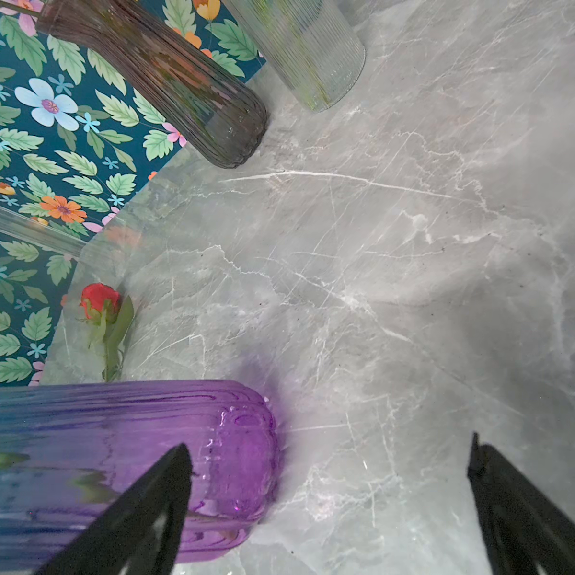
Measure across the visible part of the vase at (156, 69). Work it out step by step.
Real size ~ 7.4 cm
Edge pixels: (138, 93), (181, 36)
Size in the image = sqrt((181 - 138)**2 + (93 - 36)**2) = 71 px
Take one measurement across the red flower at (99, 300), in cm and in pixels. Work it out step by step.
Real size ~ 5.5 cm
Edge pixels: (99, 319), (100, 283)
Size in the image = sqrt((100 - 99)**2 + (319 - 283)**2) = 36 px
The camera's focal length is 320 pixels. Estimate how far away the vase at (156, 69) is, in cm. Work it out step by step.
Depth = focal length * real size / size in the image = 320 * 7.4 / 71 = 33.4 cm
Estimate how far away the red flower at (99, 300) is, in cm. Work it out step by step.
Depth = focal length * real size / size in the image = 320 * 5.5 / 36 = 48.9 cm
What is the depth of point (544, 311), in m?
0.166
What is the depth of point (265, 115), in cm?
41.7
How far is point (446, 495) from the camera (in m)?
0.164
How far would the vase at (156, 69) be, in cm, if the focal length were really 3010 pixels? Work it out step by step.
Depth = focal length * real size / size in the image = 3010 * 7.4 / 71 = 313.7 cm
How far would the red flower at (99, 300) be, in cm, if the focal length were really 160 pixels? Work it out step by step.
Depth = focal length * real size / size in the image = 160 * 5.5 / 36 = 24.4 cm
